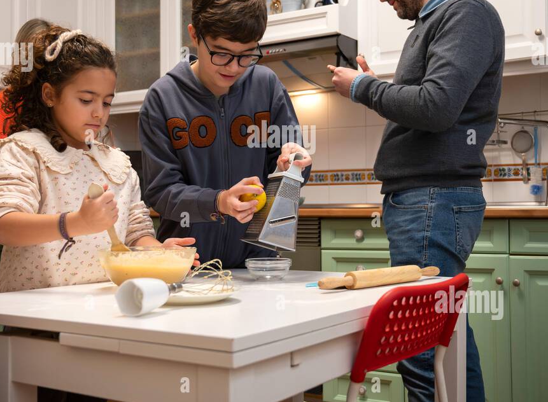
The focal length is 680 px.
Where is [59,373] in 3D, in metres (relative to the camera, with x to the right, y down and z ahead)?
(-0.29, 0.23, 0.93)

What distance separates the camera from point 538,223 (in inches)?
93.9

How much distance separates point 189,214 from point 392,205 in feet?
1.74

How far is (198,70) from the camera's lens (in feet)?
5.43

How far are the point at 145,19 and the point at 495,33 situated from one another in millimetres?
2555

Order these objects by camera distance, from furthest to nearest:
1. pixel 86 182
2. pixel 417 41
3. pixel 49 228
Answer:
pixel 417 41 → pixel 86 182 → pixel 49 228

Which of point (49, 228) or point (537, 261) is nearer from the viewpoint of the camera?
point (49, 228)

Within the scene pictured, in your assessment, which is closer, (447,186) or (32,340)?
(32,340)

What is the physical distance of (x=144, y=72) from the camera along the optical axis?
12.3 feet

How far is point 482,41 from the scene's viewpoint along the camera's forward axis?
62.8 inches

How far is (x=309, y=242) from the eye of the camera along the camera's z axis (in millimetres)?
2817

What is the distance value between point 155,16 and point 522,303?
8.10 feet

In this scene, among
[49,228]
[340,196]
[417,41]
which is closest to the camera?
[49,228]

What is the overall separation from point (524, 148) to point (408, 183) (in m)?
1.49

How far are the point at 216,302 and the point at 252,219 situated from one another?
36cm

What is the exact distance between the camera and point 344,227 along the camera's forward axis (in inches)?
108

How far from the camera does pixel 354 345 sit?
1025 millimetres

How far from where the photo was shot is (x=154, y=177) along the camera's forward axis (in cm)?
157

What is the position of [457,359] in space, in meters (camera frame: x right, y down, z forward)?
(0.35, 0.30, 1.31)

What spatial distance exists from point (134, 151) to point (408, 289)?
311 centimetres

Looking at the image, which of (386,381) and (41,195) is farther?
(386,381)

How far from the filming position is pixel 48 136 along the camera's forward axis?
1433 mm

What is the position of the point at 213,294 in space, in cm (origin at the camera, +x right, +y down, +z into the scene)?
(-9, 14, 104)
